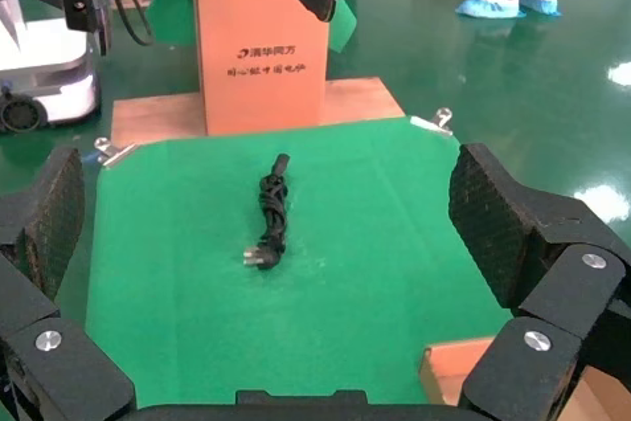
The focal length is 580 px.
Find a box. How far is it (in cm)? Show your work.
Location: (263, 36)
Endpoints: (199, 52), (327, 43)
Size in the image = sqrt((327 - 199)^2 + (52 - 43)^2) = 128 px
True size: about 37.4 cm
Distance from the camera = focal length * true size / size in the image = 580 * 37.4 / 128 = 169.5 cm
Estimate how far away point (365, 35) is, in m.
2.686
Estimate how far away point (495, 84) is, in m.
2.285
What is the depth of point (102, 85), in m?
2.370
